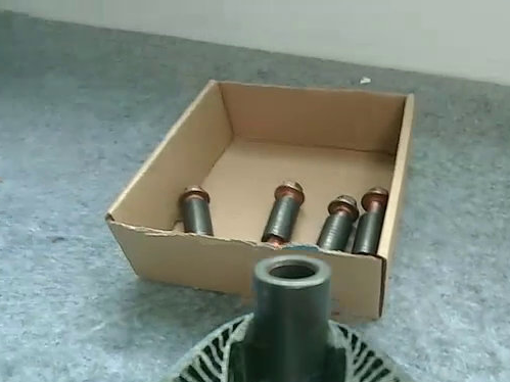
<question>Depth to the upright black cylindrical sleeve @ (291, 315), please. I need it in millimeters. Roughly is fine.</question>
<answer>102</answer>
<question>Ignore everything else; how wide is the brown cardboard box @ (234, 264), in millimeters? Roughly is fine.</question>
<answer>155</answer>
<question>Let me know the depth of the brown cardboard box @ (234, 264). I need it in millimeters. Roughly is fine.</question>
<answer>246</answer>
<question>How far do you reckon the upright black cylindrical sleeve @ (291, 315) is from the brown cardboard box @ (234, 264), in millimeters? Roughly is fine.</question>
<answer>149</answer>
